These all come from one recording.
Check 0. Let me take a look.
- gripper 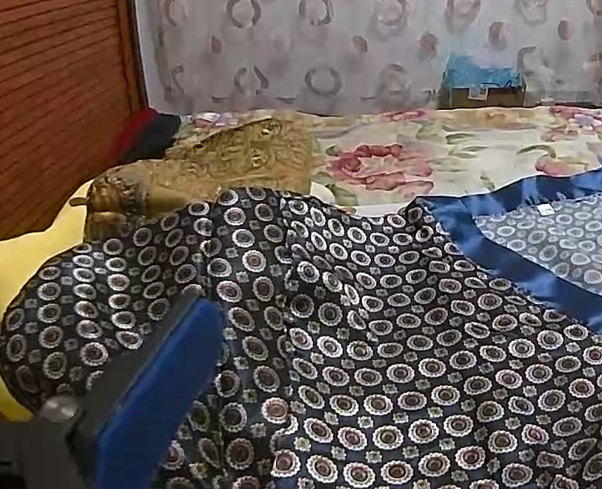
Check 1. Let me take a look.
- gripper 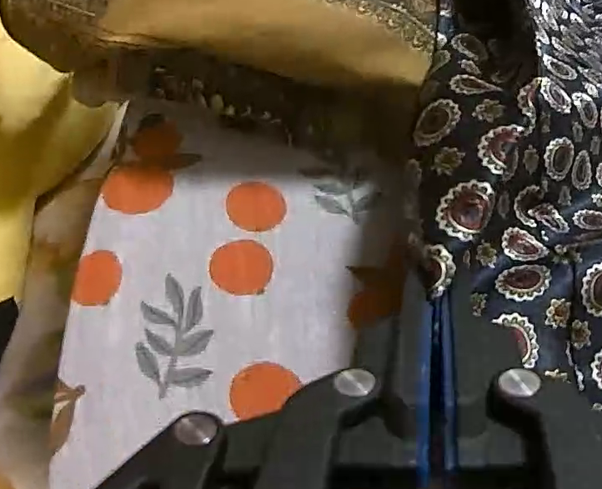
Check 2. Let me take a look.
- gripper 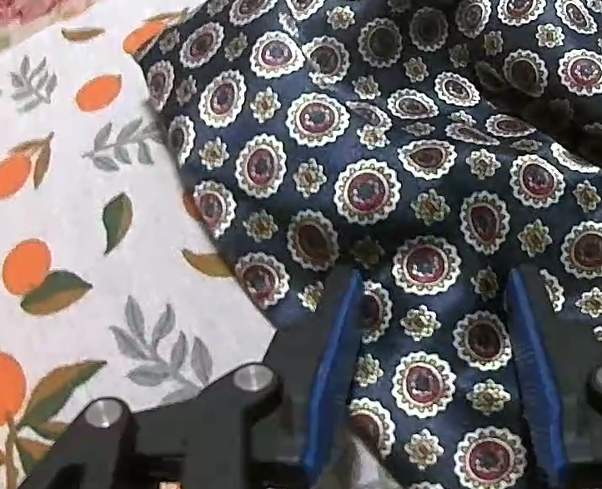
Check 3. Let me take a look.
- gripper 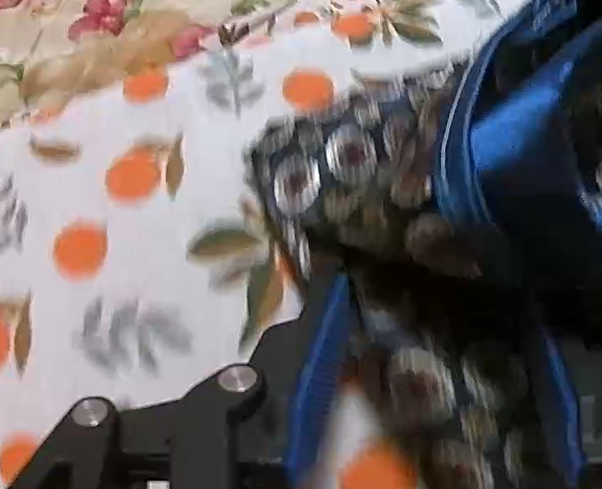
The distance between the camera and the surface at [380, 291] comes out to 0.132 m.
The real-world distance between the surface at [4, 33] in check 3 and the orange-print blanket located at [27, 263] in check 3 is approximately 0.639 m.
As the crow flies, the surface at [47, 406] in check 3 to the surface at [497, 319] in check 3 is 0.134 m.
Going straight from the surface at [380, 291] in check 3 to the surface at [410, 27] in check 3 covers 0.146 m.
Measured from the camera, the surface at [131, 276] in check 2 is 0.151 m away.
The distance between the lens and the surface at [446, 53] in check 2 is 0.151 m.
